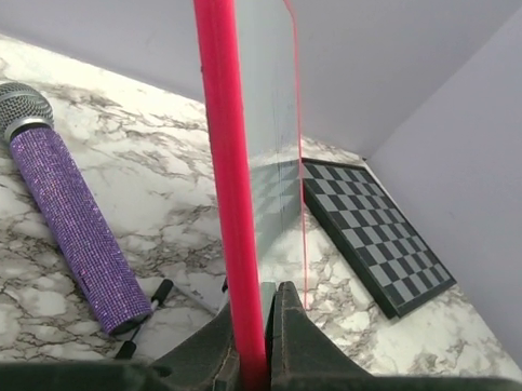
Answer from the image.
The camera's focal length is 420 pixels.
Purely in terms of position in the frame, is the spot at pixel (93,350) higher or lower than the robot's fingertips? lower
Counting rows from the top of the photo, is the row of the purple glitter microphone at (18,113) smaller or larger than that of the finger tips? smaller
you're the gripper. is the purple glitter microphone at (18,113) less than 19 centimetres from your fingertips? nope
